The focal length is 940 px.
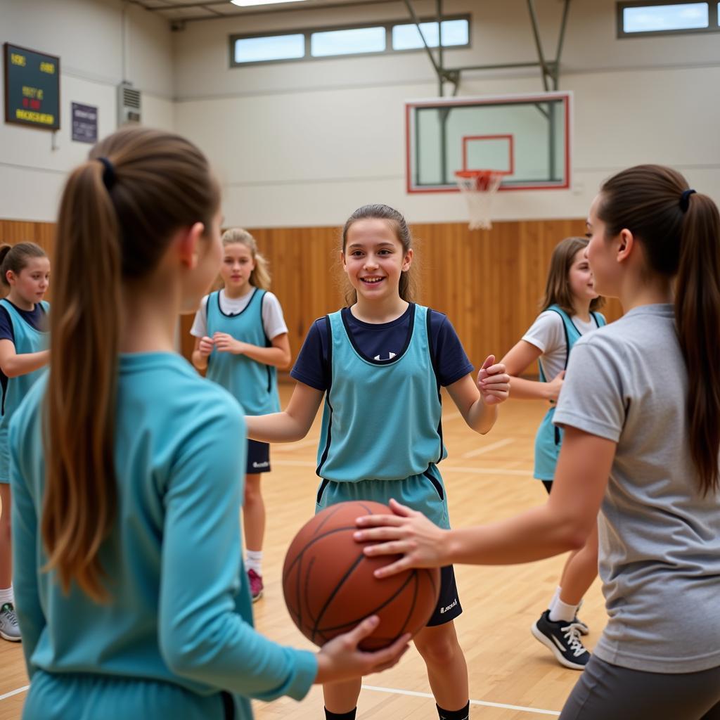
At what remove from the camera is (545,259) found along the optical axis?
13.2 m

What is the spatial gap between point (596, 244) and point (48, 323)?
1.06 meters

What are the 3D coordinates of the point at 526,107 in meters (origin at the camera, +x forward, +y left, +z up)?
(11.93, -2.10, 3.20)

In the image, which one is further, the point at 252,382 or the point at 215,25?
the point at 215,25

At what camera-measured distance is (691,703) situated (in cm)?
168

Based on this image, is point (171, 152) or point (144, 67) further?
point (144, 67)

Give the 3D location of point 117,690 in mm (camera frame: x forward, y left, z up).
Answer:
(1274, 328, -446)

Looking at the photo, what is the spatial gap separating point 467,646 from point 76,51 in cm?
1098

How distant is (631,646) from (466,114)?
36.9ft

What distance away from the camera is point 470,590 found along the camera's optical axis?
4.92m

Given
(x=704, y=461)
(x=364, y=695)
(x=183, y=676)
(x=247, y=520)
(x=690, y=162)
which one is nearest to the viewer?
(x=183, y=676)

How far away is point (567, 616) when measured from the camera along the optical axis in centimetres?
395

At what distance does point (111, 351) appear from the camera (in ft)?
4.15

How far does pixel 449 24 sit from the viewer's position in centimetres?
1319

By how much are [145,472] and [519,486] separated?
6625 millimetres

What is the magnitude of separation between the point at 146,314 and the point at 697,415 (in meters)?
0.98

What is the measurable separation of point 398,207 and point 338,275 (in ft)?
33.6

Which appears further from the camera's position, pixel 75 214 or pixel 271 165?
pixel 271 165

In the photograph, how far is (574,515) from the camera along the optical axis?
1.62 m

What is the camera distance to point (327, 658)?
4.51 ft

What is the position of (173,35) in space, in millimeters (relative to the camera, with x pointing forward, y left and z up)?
(14602, 2890, 5023)

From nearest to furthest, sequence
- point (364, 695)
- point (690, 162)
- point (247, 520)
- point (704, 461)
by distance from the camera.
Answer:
point (704, 461) < point (364, 695) < point (247, 520) < point (690, 162)

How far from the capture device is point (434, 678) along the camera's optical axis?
9.29 ft
